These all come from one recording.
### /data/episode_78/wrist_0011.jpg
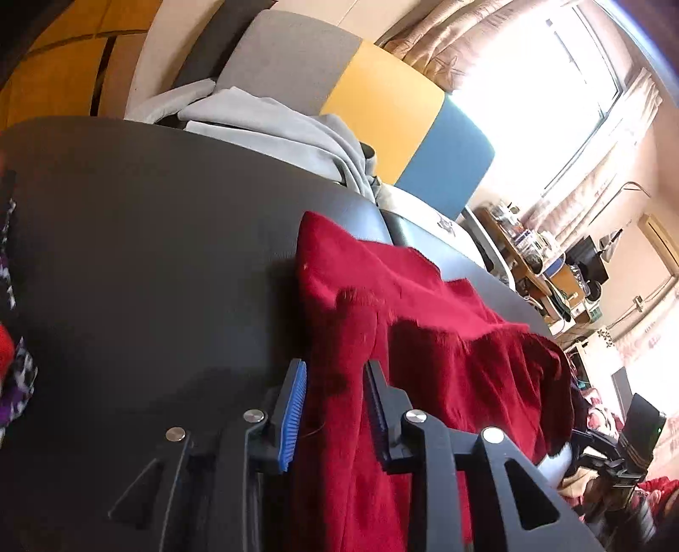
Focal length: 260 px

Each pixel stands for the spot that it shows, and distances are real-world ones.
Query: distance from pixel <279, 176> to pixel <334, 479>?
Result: The distance from pixel <279, 176> to pixel <334, 479> is 0.364 metres.
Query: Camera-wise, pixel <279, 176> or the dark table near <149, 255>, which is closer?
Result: Of pixel <279, 176> and the dark table near <149, 255>, the shallower in depth is the dark table near <149, 255>.
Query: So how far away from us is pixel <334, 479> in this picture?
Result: Pixel <334, 479> is at a depth of 0.104 metres.
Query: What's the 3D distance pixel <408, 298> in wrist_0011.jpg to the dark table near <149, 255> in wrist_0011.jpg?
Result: Pixel <408, 298> in wrist_0011.jpg and the dark table near <149, 255> in wrist_0011.jpg sit about 0.237 metres from each other.
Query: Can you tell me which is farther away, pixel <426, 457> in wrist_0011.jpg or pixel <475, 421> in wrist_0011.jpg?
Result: Ranking pixel <426, 457> in wrist_0011.jpg and pixel <475, 421> in wrist_0011.jpg by depth, the farther comes out as pixel <475, 421> in wrist_0011.jpg.
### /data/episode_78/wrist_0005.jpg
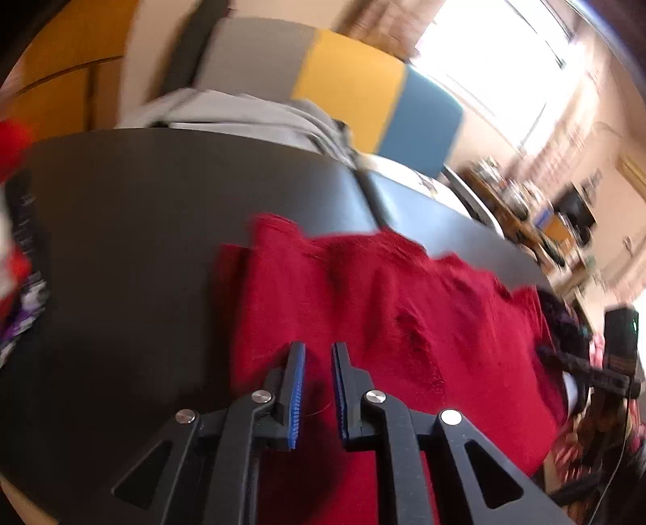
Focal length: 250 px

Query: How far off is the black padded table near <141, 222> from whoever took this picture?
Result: The black padded table near <141, 222> appears at a camera distance of 0.192 metres.
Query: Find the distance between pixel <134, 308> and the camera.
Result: Relative to the camera, pixel <134, 308> sits at a depth of 0.143 metres.
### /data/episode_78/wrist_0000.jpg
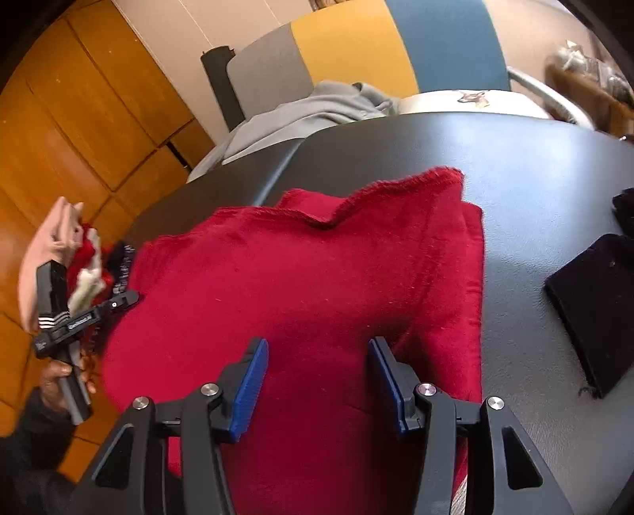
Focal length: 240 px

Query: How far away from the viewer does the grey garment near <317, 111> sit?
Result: The depth of the grey garment near <317, 111> is 0.646 metres.
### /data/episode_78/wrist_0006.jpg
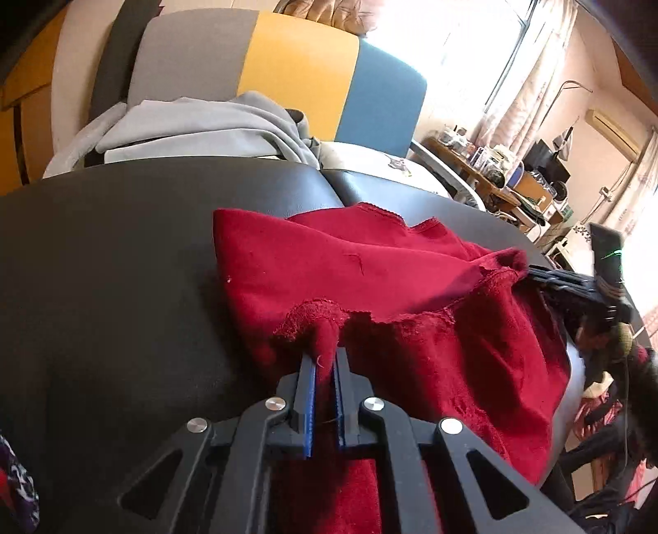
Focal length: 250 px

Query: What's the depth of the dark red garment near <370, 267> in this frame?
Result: From the viewpoint of this photo, the dark red garment near <370, 267> is 0.197 metres away.
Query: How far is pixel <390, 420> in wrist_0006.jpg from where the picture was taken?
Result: Pixel <390, 420> in wrist_0006.jpg lies at roughly 0.069 metres from the camera.
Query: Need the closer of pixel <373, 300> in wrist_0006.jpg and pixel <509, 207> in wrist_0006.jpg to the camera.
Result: From the camera's viewpoint, the closer of pixel <373, 300> in wrist_0006.jpg and pixel <509, 207> in wrist_0006.jpg is pixel <373, 300> in wrist_0006.jpg.
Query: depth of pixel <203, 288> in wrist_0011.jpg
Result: Pixel <203, 288> in wrist_0011.jpg has a depth from the camera of 0.183 metres.
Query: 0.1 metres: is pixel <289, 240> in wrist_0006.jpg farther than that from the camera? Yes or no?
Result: yes
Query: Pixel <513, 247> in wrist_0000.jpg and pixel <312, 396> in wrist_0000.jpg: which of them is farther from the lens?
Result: Of pixel <513, 247> in wrist_0000.jpg and pixel <312, 396> in wrist_0000.jpg, the camera is farther from pixel <513, 247> in wrist_0000.jpg.
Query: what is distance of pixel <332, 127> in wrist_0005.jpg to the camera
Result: The scene depth at pixel <332, 127> in wrist_0005.jpg is 0.727 metres.
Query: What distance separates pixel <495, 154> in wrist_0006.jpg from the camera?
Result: The image puts pixel <495, 154> in wrist_0006.jpg at a depth of 1.155 metres.
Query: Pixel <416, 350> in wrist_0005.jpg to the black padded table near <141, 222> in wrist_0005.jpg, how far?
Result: The black padded table near <141, 222> in wrist_0005.jpg lies at a distance from pixel <416, 350> in wrist_0005.jpg of about 0.267 metres.
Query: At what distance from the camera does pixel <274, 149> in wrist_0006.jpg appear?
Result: Measured from the camera, pixel <274, 149> in wrist_0006.jpg is 0.574 metres away.
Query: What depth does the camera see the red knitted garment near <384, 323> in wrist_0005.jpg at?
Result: Relative to the camera, the red knitted garment near <384, 323> in wrist_0005.jpg sits at a depth of 0.165 metres.
